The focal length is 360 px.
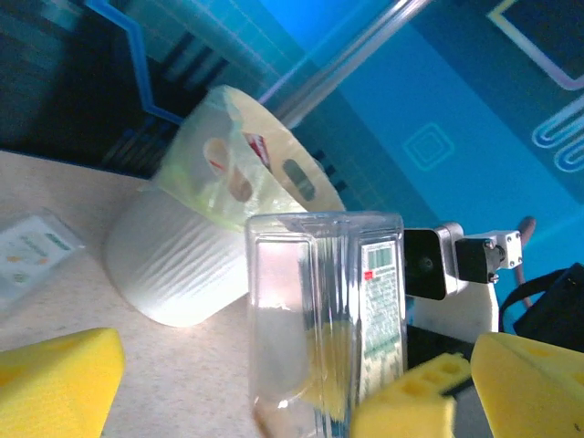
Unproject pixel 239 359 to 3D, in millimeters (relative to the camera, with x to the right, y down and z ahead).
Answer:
(-92, 249, 623)

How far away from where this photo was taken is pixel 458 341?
0.591 ft

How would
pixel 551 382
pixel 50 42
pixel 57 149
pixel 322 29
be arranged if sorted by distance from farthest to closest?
pixel 322 29
pixel 57 149
pixel 50 42
pixel 551 382

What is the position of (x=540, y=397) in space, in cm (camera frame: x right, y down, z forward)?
(4.9, 3.5, 6.9)

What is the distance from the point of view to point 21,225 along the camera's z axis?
1.315 ft

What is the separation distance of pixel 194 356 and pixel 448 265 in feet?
1.53

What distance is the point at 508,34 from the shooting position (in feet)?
2.05

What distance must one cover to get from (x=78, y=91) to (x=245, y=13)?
0.918ft

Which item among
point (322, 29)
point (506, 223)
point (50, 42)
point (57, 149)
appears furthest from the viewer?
point (322, 29)

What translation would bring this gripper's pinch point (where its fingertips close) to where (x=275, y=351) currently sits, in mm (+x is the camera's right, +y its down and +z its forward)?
(-8, 18, 47)

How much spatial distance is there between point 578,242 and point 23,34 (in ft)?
2.76

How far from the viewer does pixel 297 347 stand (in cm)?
13.8

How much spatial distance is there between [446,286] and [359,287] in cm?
8.3

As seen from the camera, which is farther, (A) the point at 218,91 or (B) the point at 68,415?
(A) the point at 218,91

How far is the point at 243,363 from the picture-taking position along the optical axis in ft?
2.04

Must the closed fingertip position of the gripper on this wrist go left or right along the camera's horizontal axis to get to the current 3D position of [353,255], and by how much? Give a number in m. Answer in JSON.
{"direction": "right", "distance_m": 0.022}

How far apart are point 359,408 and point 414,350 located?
0.08 metres

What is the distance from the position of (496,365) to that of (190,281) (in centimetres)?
44.3

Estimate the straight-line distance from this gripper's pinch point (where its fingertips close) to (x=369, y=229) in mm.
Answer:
61

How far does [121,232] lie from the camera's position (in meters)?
0.52

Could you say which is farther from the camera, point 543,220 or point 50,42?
point 543,220

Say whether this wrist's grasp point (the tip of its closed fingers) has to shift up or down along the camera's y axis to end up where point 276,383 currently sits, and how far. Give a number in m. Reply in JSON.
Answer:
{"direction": "down", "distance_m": 0.030}

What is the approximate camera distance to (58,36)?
44.0cm

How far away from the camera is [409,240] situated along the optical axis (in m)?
0.21

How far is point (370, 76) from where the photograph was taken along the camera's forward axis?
2.445ft

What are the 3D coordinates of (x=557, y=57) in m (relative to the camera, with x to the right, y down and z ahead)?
(0.448, -0.273, 0.594)

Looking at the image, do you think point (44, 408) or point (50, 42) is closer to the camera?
point (44, 408)
